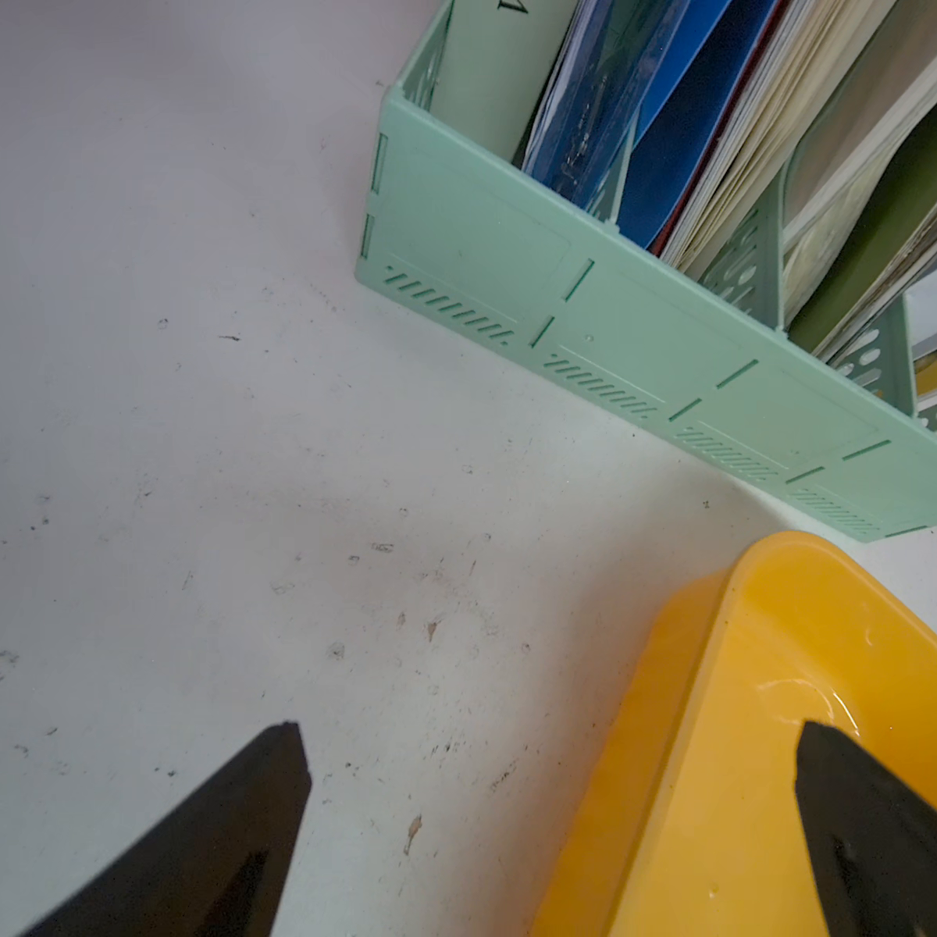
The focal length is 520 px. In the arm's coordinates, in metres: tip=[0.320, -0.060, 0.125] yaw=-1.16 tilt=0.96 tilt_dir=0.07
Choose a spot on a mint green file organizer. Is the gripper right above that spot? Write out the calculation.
Mint green file organizer: at (525, 271)
Going straight down, the gripper lands at: (410, 731)
Error right in the picture ≈ 0.016 m
Error up in the picture ≈ 0.155 m
Picture right, in the arm's axes = (cos(yaw), sin(yaw)) = (cos(-1.16), sin(-1.16)) = (0.399, -0.917)
Picture up, in the arm's axes = (-sin(yaw), cos(yaw)) = (0.917, 0.399)
Move = error right · picture right + error up · picture up = 0.016 · (0.399, -0.917) + 0.155 · (0.917, 0.399) = (0.149, 0.047) m
Target = tip + move = (0.320, -0.060) + (0.149, 0.047) = (0.469, -0.013) m
Distance to move = √(0.149² + 0.047²) = 0.156 m
Lined up (within 0.02 m)? 0.156 ≥ 0.02, so no
